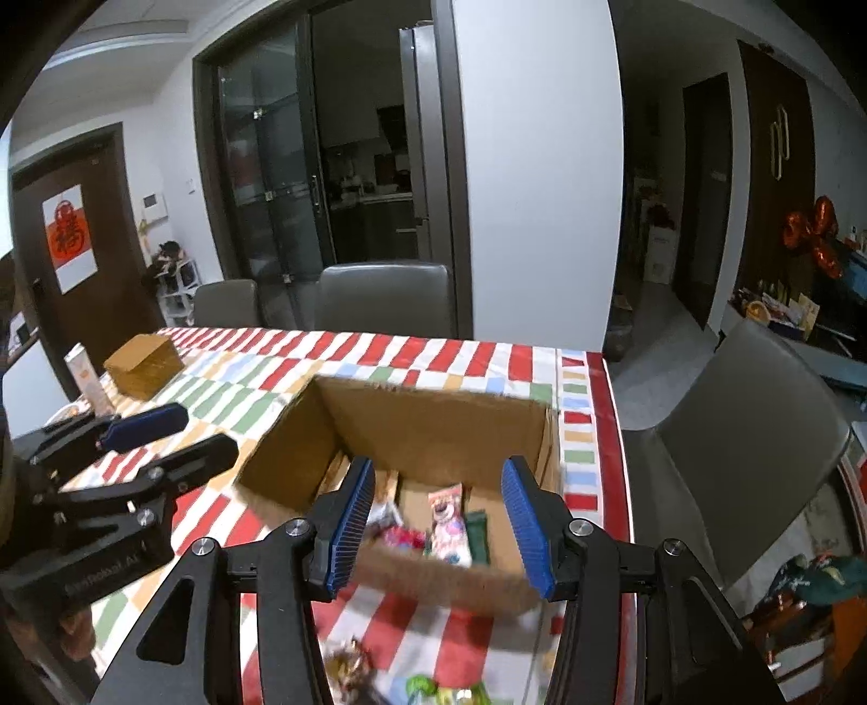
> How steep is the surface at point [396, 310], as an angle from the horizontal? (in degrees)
60 deg
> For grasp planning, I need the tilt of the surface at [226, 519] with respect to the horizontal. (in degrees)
0 deg
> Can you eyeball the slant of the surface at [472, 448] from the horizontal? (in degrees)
89 deg
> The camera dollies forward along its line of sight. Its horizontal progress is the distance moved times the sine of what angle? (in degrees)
58 deg
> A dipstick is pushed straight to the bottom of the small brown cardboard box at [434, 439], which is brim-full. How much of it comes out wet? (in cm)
14.1 centimetres
